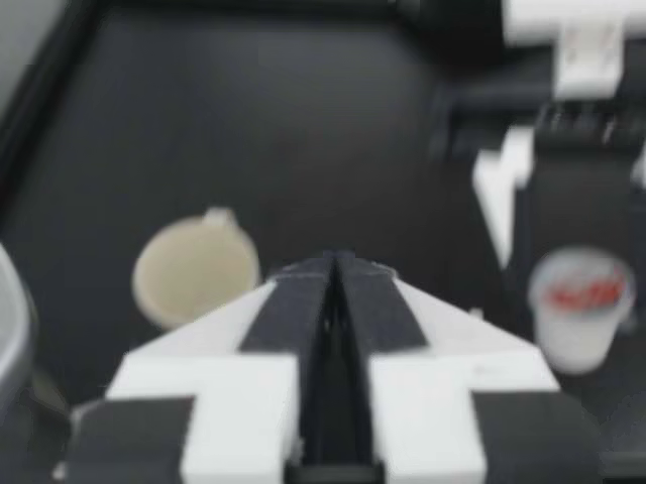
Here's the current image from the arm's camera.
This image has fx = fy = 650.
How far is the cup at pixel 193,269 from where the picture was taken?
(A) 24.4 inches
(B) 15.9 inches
(B)

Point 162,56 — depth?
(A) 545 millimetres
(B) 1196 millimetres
(A)

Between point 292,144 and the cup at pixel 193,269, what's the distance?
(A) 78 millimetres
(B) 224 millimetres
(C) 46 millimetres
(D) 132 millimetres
(D)

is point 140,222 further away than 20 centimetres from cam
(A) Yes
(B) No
(A)

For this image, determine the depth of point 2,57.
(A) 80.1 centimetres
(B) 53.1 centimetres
(B)

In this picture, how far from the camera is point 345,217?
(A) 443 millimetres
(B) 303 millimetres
(A)

